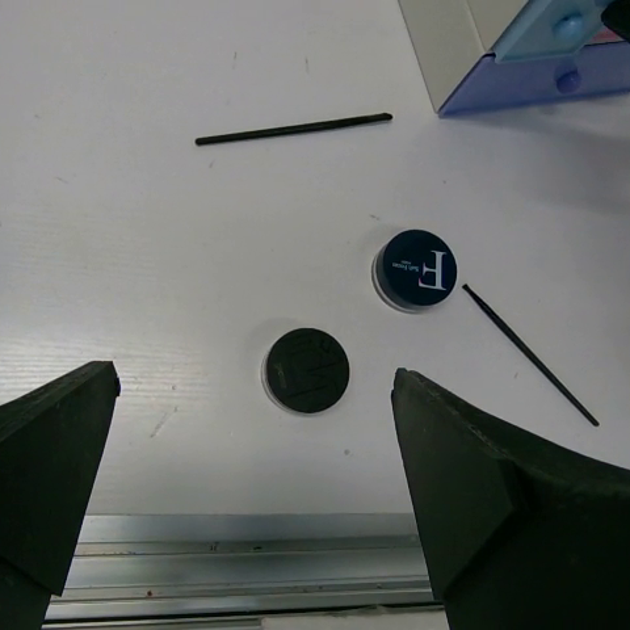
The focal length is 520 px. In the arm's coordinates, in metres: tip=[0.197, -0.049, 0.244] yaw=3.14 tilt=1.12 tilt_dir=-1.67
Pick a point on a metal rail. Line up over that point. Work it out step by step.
Metal rail: pixel (246, 565)
Spot straight below the gripper: (202, 415)
Offset right in the picture ≈ 0.035 m
Offset up in the picture ≈ -0.106 m
Picture right, in the arm's axes = (cos(yaw), sin(yaw)) = (cos(3.14), sin(3.14)) = (-1.000, 0.002)
Picture up, in the arm's axes = (-sin(yaw), cos(yaw)) = (-0.002, -1.000)
Move = offset right × picture right + offset up × picture up = 0.035 × (-1.000, 0.002) + (-0.106) × (-0.002, -1.000) = (-0.035, 0.106) m
Target = tip + move = (0.197, -0.049) + (-0.035, 0.106) = (0.162, 0.057) m
Distance to move = √((-0.035)² + 0.106²) = 0.112 m
Lined up to begin with (within 0.02 m)? 0.112 ≥ 0.02, so no
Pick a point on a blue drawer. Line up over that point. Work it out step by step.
Blue drawer: pixel (549, 67)
Spot straight below the gripper: (202, 415)
Offset right in the picture ≈ 0.278 m
Offset up in the picture ≈ 0.291 m
Picture right, in the arm's axes = (cos(yaw), sin(yaw)) = (cos(3.14), sin(3.14)) = (-1.000, 0.002)
Picture up, in the arm's axes = (-sin(yaw), cos(yaw)) = (-0.002, -1.000)
Move = offset right × picture right + offset up × picture up = 0.278 × (-1.000, 0.002) + 0.291 × (-0.002, -1.000) = (-0.279, -0.290) m
Target = tip + move = (0.197, -0.049) + (-0.279, -0.290) = (-0.082, -0.339) m
Distance to move = √((-0.279)² + (-0.290)²) = 0.402 m
Lined up to begin with (within 0.02 m)? 0.402 ≥ 0.02, so no
